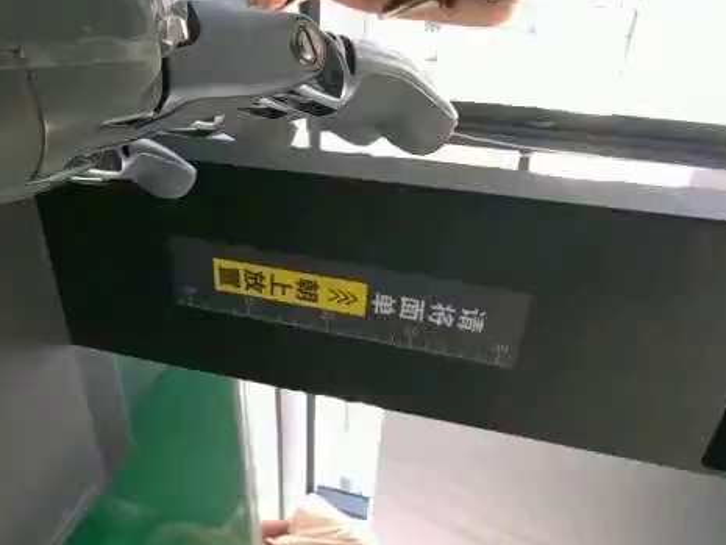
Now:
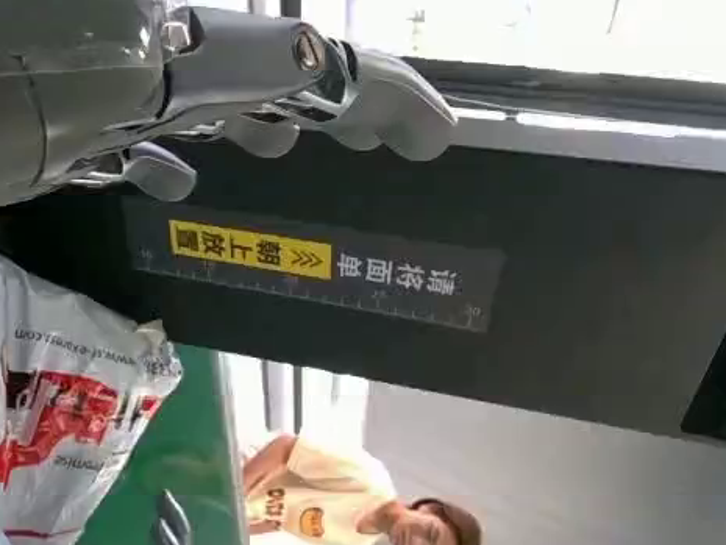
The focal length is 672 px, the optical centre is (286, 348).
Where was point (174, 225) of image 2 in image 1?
[217, 263]
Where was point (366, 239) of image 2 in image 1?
[397, 278]
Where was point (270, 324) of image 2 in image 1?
[306, 357]
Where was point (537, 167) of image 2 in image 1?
[563, 215]
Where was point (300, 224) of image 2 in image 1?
[335, 263]
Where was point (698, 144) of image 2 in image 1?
[715, 195]
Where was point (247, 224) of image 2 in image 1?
[286, 262]
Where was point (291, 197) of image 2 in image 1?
[329, 240]
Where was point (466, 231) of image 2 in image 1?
[494, 274]
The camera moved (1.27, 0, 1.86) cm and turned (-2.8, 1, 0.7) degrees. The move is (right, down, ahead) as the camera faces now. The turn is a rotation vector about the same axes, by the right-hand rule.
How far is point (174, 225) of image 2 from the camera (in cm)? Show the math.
Same point in image 1: (217, 263)
Lens distortion: small
Corrected for the turn = (217, 263) rotated by (2.8, -1, -0.7) degrees = (203, 230)
Shift in x = 203 − 174 = 29 px
Pixels from centre = 203 − 286 = -83 px
Depth = (focal length × move right − pixels from centre × move ahead) / shift = (672 × 1.27 − (-83) × 1.86) / 29 = (853.44 − (-154.38)) / 29 = 1007.82 / 29 = 34.8 cm
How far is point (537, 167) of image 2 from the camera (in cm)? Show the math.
Same point in image 1: (563, 215)
Lens distortion: small
Corrected for the turn = (563, 215) rotated by (2.8, -1, -0.7) degrees = (550, 178)
Shift in x = 550 − 537 = 13 px
Pixels from centre = 550 − 286 = 264 px
Depth = (focal length × move right − pixels from centre × move ahead) / shift = (672 × 1.27 − 264 × 1.86) / 13 = (853.44 − 491.04) / 13 = 362.4 / 13 = 27.9 cm
